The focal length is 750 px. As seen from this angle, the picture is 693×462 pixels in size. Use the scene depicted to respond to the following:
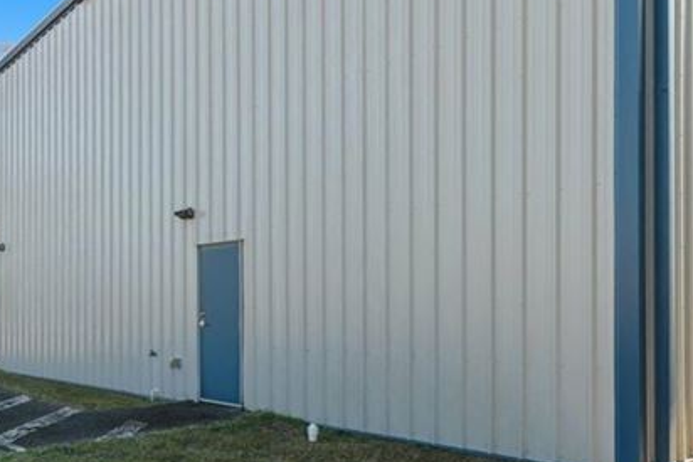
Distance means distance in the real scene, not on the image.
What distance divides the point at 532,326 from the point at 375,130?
2.62 meters

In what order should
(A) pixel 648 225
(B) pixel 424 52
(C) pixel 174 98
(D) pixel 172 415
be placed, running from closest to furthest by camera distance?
(A) pixel 648 225
(B) pixel 424 52
(D) pixel 172 415
(C) pixel 174 98

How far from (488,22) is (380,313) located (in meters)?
2.82

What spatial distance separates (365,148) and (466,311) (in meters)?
2.07

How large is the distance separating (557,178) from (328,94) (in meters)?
2.91

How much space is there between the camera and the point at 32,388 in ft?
38.2

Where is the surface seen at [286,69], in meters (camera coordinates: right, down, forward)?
(-0.70, -1.78, 8.74)

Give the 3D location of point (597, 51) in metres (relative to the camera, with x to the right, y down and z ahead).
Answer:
(1.95, -1.37, 6.22)

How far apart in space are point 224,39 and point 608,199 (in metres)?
5.53

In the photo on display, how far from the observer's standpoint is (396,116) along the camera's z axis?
7.57 m

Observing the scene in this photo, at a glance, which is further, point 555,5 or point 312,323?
point 312,323

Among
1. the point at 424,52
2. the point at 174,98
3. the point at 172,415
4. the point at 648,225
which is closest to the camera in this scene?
the point at 648,225

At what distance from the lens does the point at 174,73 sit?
10.5m

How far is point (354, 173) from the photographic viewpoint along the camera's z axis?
7889 millimetres

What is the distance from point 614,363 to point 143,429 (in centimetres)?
500

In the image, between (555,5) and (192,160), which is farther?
(192,160)

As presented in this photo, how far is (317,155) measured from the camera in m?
8.29

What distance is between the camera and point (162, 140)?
34.8 feet

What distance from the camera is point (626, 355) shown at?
18.9 ft

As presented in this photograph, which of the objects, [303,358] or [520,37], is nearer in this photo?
[520,37]

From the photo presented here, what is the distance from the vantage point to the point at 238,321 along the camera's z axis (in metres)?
9.14

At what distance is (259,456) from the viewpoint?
661 centimetres

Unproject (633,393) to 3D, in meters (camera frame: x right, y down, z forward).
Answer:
(2.16, 1.26, 5.69)
